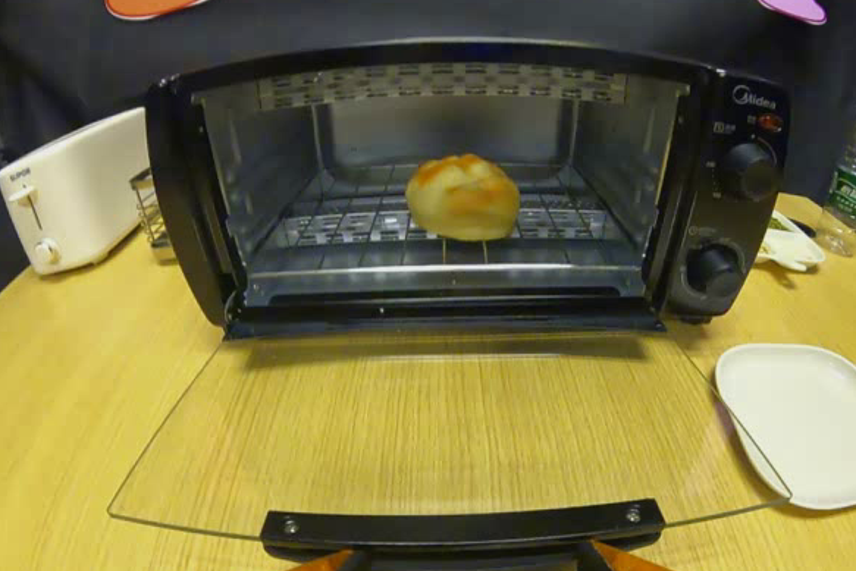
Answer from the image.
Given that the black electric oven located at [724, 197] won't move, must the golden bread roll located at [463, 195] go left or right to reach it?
right
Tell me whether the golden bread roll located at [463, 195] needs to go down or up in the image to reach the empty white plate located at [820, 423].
down
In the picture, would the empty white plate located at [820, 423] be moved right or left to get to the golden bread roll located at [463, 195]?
left
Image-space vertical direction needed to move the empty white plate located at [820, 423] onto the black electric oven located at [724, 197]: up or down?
up
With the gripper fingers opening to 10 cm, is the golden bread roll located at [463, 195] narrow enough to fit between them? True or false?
True
